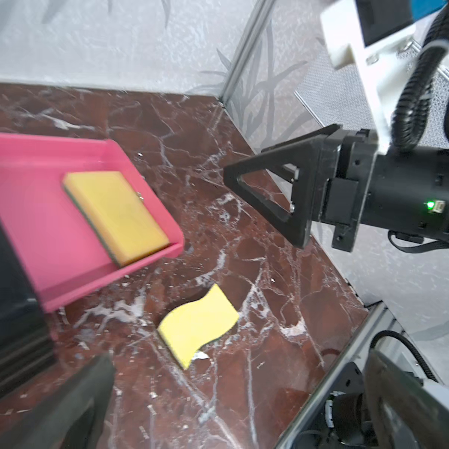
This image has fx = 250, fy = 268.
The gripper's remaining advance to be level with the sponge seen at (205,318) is 214 mm.
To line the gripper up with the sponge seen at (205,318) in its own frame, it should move 47 mm left and 201 mm down.
